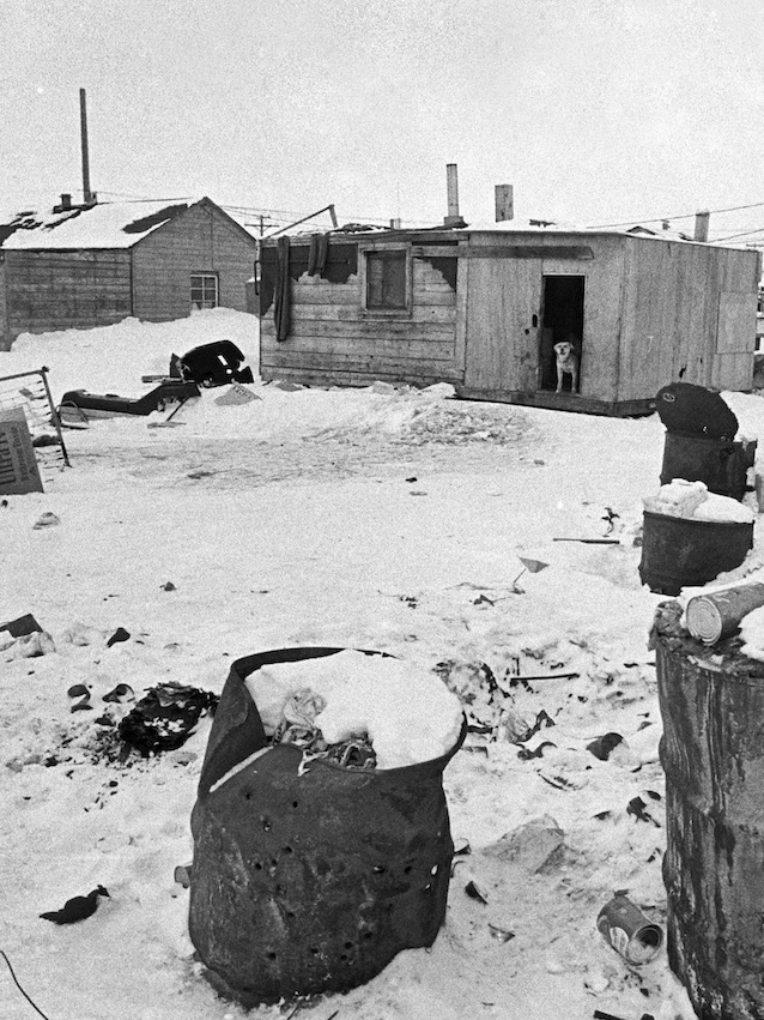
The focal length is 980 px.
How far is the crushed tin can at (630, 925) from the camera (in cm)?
306.1
